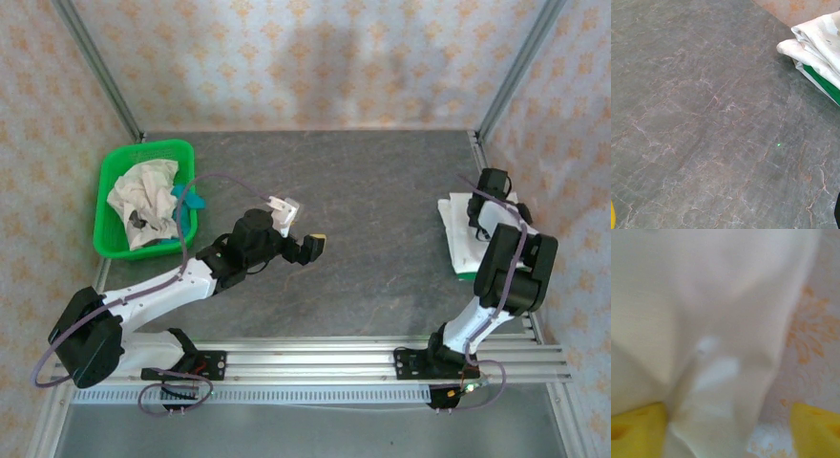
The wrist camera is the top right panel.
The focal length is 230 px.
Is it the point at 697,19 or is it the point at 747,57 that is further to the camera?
the point at 697,19

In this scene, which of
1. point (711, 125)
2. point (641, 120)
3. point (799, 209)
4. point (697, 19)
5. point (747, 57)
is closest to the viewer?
point (799, 209)

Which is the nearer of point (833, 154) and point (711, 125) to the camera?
point (711, 125)

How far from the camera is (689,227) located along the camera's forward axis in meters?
0.248

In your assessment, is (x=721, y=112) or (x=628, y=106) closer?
(x=628, y=106)

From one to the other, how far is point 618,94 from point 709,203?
8.21 inches

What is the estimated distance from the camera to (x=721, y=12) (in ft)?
1.895

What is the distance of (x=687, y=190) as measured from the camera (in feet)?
0.895

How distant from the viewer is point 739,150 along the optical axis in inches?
12.97

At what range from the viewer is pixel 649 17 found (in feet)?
1.581

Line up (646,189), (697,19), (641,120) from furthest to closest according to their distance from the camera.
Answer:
(697,19) → (641,120) → (646,189)

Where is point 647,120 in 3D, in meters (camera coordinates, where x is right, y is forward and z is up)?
(-0.112, 0.321, -0.009)

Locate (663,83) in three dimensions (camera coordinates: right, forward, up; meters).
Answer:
(-0.102, 0.374, 0.051)

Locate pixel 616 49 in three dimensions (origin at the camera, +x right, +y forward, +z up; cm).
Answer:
(-19.2, 39.6, 11.5)

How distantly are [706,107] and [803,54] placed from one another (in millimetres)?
232

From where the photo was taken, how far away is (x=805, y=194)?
312mm

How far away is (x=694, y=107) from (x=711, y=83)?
0.220 ft

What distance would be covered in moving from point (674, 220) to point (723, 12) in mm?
504

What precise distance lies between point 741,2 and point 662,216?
59.9 cm

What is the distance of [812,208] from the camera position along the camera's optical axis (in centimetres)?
30.2

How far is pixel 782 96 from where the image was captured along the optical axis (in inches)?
17.02

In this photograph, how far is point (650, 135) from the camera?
12.10 inches

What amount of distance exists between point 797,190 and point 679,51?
32.0 centimetres
